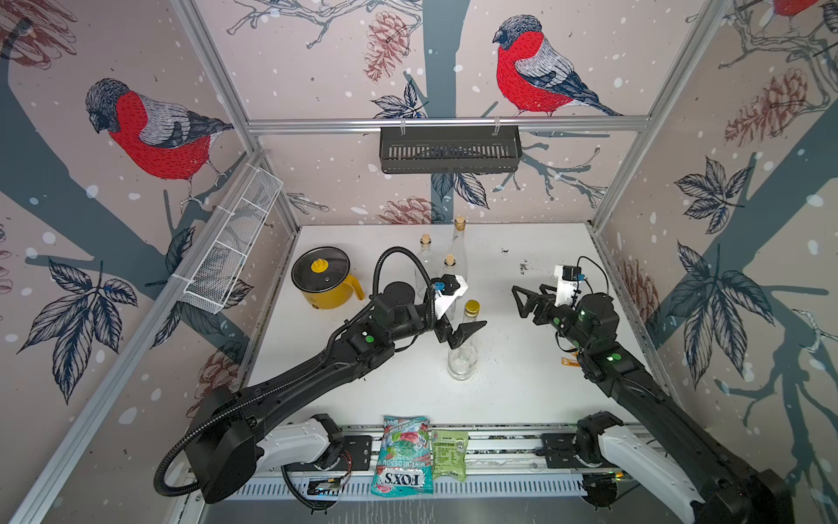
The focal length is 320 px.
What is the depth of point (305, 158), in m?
1.05
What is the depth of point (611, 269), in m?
1.15
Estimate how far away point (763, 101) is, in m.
0.61
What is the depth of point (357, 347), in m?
0.56
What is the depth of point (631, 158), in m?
1.02
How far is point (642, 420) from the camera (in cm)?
57.2
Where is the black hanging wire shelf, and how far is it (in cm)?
(401, 153), 94.9 cm
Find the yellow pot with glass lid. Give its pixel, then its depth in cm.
(324, 281), 92.1 cm
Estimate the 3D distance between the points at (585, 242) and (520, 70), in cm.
66.5
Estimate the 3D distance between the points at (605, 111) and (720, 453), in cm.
86.3
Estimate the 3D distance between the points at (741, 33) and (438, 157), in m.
0.76
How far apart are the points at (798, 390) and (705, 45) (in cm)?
77.6
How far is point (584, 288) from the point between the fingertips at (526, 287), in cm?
15.0
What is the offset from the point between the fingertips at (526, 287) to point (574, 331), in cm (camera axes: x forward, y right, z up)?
-14.1, 5.6, -7.3
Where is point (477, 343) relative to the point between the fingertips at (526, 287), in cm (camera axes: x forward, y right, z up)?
2.6, -11.7, -14.6
